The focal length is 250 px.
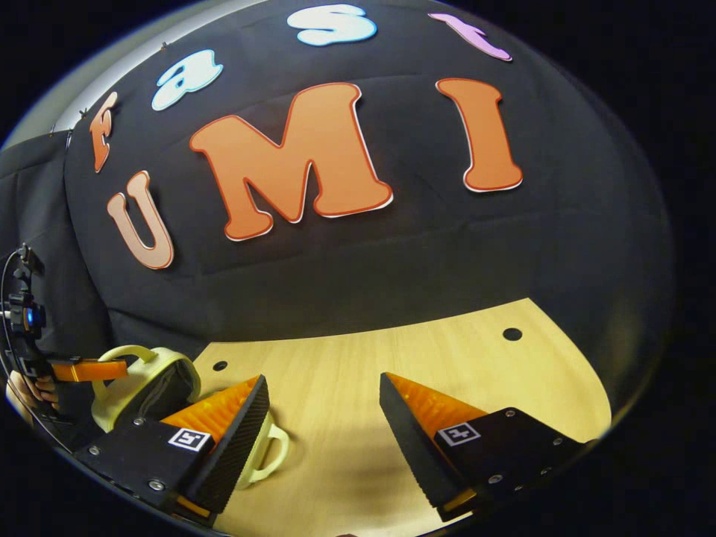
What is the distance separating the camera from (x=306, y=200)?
43.8 centimetres

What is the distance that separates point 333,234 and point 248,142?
0.274 metres

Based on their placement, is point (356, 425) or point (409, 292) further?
point (409, 292)

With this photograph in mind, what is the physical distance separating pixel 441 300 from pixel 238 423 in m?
0.572

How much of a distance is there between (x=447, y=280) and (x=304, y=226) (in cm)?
35.7

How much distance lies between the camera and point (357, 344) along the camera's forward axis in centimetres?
62.1

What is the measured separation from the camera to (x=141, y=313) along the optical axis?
56.1cm

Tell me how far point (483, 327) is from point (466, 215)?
336mm

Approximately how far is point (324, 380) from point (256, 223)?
0.432 metres

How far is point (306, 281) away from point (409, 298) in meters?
0.253

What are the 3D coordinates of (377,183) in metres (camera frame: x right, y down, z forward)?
(0.042, -0.182, 0.429)

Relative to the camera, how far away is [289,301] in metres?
0.570

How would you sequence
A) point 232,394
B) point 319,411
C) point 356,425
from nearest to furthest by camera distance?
point 232,394, point 356,425, point 319,411

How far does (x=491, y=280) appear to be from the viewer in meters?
0.562

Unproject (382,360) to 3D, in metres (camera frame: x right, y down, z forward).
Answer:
(0.065, 0.249, 0.541)

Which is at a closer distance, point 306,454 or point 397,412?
point 397,412

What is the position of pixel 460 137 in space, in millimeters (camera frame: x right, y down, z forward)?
(220, -294, 386)

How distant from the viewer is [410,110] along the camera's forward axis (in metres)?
0.358

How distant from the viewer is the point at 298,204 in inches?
17.36

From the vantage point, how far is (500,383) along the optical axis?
383 mm

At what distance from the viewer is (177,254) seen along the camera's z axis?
0.478m

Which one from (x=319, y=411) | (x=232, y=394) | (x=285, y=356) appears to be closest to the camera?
(x=232, y=394)
